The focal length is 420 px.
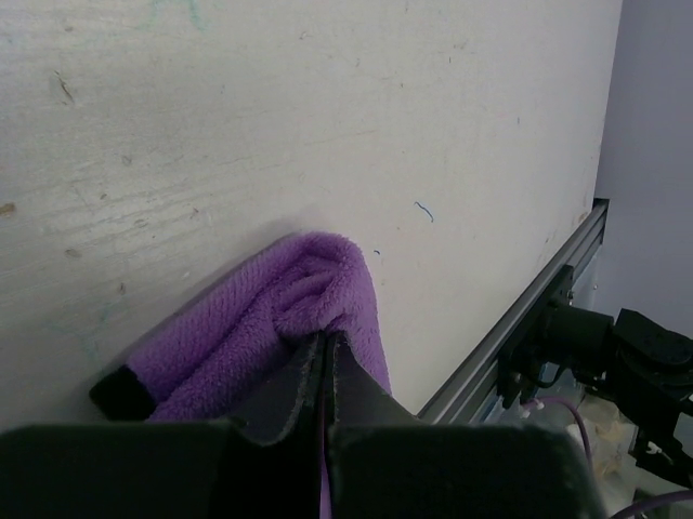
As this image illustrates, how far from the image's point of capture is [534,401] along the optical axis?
0.495 meters

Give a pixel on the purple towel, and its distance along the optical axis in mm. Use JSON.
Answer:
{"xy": [276, 314], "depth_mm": 137}

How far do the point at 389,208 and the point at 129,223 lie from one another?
0.120 m

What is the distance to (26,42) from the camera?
0.288 ft

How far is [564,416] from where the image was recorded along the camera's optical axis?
60.8 centimetres

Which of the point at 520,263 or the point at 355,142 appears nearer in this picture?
the point at 355,142

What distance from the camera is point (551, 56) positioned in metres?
0.333

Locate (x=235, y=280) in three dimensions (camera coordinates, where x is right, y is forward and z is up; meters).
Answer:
(-0.038, 0.136, -0.006)

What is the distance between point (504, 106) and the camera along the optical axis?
0.924 feet

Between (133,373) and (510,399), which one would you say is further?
(510,399)

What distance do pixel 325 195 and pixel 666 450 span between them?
388mm

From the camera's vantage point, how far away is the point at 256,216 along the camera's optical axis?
0.468 feet

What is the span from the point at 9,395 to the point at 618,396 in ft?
1.430

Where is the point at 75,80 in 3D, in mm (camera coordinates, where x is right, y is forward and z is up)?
(-64, 96, 42)

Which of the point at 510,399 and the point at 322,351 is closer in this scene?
the point at 322,351

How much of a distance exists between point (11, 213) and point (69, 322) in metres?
0.029

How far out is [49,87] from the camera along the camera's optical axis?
0.302 feet

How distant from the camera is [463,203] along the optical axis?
265 mm
